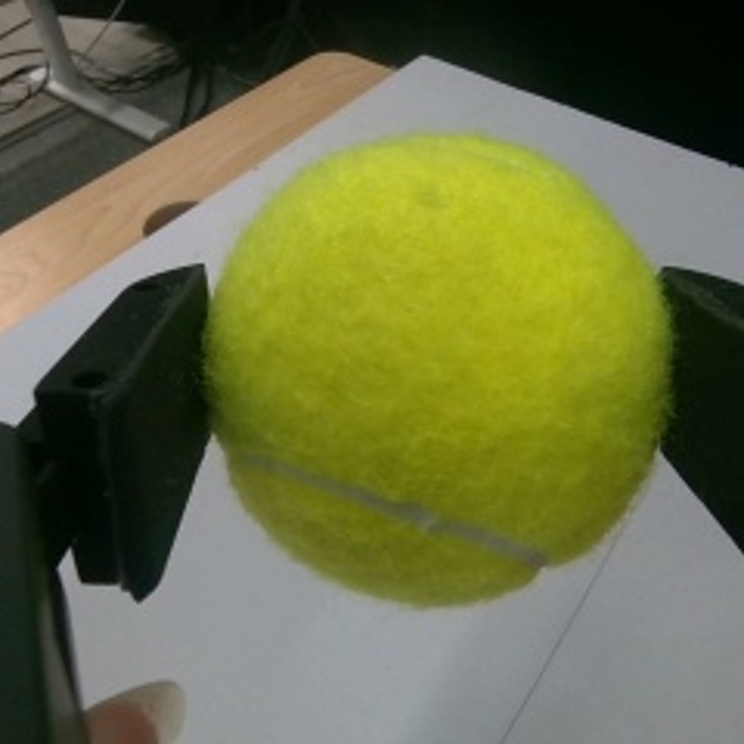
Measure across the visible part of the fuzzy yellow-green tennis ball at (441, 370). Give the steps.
Actual size ~ 6.7 cm
Opposite edges: (209, 370), (668, 370)
Size in pixels = 668 - 209 = 459 px
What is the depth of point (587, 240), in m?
0.091
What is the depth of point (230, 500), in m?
0.280
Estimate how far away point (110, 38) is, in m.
2.074
